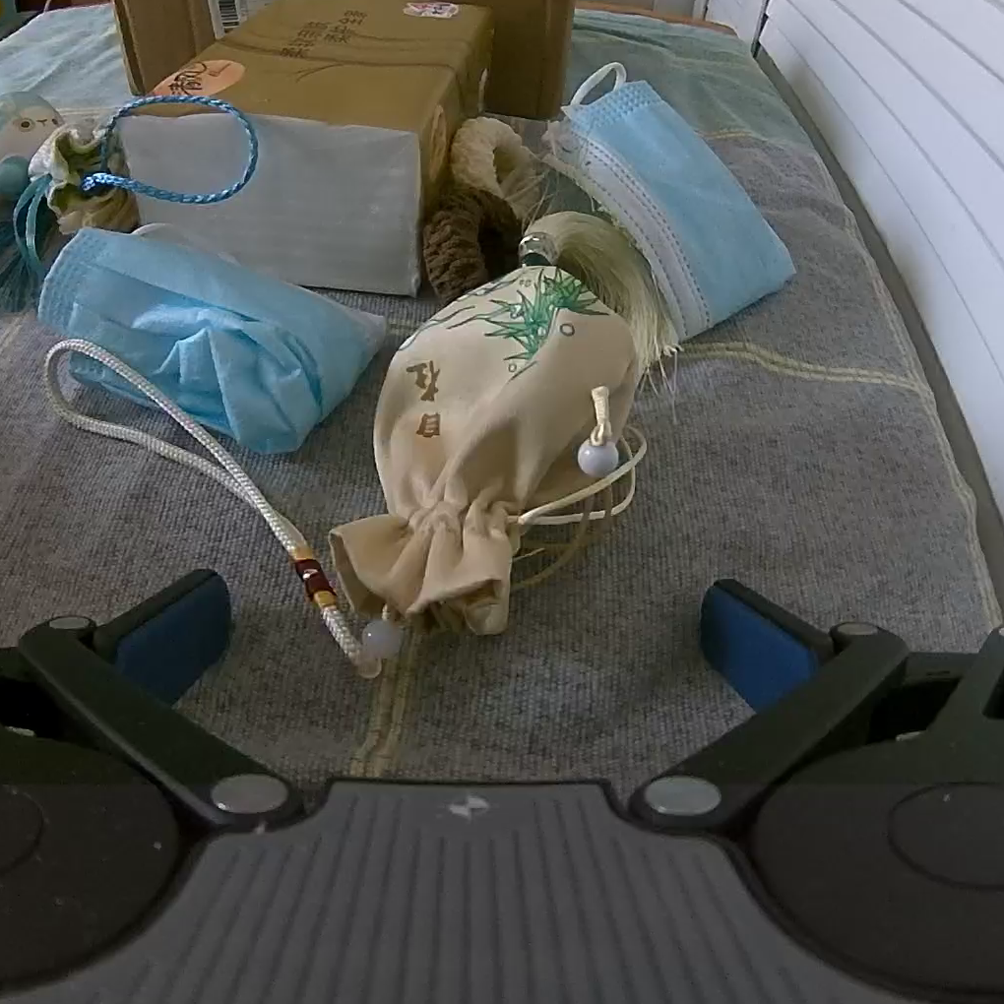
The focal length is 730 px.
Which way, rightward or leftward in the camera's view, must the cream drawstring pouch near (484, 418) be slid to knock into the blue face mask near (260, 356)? leftward
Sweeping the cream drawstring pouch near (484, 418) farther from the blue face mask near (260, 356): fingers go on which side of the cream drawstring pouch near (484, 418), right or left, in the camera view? left
